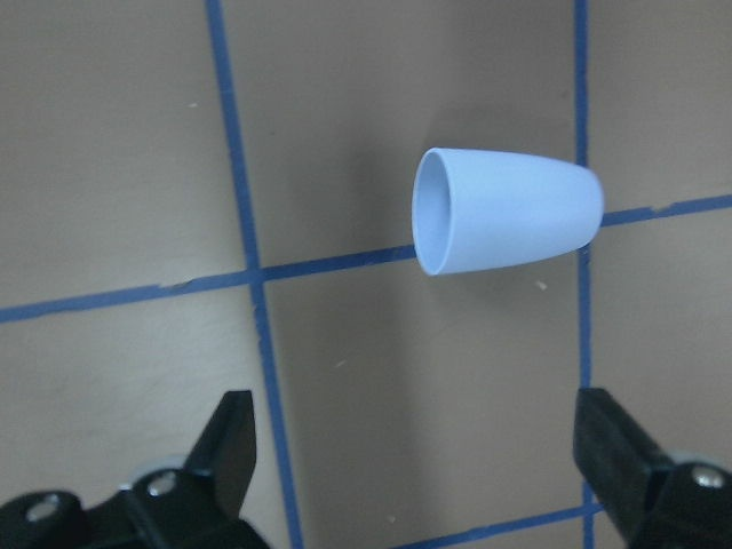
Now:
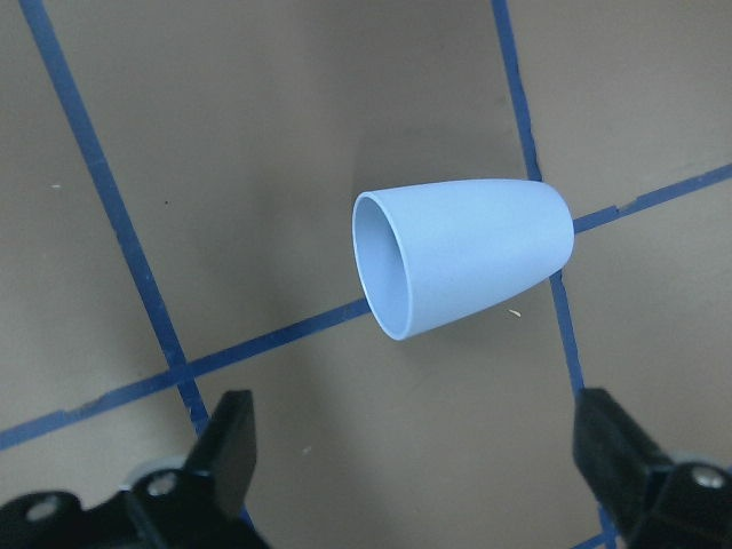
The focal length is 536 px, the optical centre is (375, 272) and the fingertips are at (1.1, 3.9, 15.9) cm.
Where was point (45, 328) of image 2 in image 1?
[158, 217]
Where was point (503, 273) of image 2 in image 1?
[533, 234]
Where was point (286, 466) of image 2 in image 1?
[322, 373]
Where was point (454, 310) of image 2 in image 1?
[485, 260]
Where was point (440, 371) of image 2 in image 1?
[465, 322]
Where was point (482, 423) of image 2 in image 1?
[493, 378]
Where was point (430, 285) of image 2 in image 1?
[469, 234]
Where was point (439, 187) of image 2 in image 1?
[496, 155]
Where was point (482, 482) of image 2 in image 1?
[483, 432]
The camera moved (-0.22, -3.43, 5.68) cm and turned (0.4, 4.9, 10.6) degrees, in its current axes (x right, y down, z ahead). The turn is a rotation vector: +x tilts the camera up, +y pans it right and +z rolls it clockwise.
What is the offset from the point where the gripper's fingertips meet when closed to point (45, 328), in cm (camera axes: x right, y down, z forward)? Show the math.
In image 1: (158, 217)
Lens distortion: small
Without the rotation = (158, 217) rotated by (-0.4, -4.9, -10.6) degrees = (96, 265)
Disparity in y = 265 - 328 = -63 px
Pixels from centre = 265 - 272 = -7 px
Depth = (focal length * move down - pixels from centre * move ahead) / disparity = (536 * (-3.43) - (-7) * 5.68) / (-63) = (-1838.48 - (-39.76)) / (-63) = -1798.72 / (-63) = 28.6 cm
Right of the camera = (x - centre x) * depth / focal length = (45 - 375) * 28.6 / 536 = -17.6 cm
Down from the camera = (y - centre y) * depth / focal length = (328 - 272) * 28.6 / 536 = 3.0 cm
From the fingertips = (right, down, depth) - fingertips = (-17.6, 3.0, 28.6) - (1.1, 3.9, 15.9) = (-18.7, -0.9, 12.7) cm
Would closing now pinch that exact spot? no
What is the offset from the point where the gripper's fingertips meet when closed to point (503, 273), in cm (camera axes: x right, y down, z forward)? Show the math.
In image 1: (533, 234)
Lens distortion: small
Without the rotation = (533, 234) rotated by (-0.4, -4.9, -10.6) degrees = (475, 215)
Disparity in y = 215 - 273 = -58 px
Pixels from centre = 215 - 272 = -57 px
Depth = (focal length * move down - pixels from centre * move ahead) / disparity = (536 * (-3.43) - (-57) * 5.68) / (-58) = (-1838.48 - (-323.76)) / (-58) = -1514.72 / (-58) = 26.1 cm
Right of the camera = (x - centre x) * depth / focal length = (503 - 375) * 26.1 / 536 = 6.2 cm
Down from the camera = (y - centre y) * depth / focal length = (273 - 272) * 26.1 / 536 = 0.0 cm
From the fingertips = (right, down, depth) - fingertips = (6.2, 0.0, 26.1) - (1.1, 3.9, 15.9) = (5.1, -3.9, 10.2) cm
Would closing now pinch that exact spot? no
